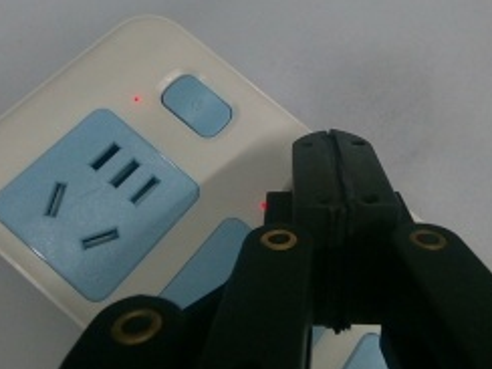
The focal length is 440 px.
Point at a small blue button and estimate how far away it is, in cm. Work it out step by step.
Location: (196, 103)
Edges: (171, 83), (223, 128)
Apparent size = √((223 − 171)² + (128 − 83)²) = 69 px
Real size ≈ 1.8 cm
Distance = focal length × real size ÷ apparent size = 440 × 1.8 ÷ 69 = 11.5 cm
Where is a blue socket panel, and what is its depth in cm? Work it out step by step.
Location: (95, 202)
Edges: (42, 257), (146, 142)
Apparent size = √((146 − 42)² + (257 − 142)²) = 155 px
Real size ≈ 3.4 cm
Distance = focal length × real size ÷ apparent size = 440 × 3.4 ÷ 155 = 9.7 cm
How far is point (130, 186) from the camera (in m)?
0.104
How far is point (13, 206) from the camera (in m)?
0.097
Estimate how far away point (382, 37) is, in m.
0.173
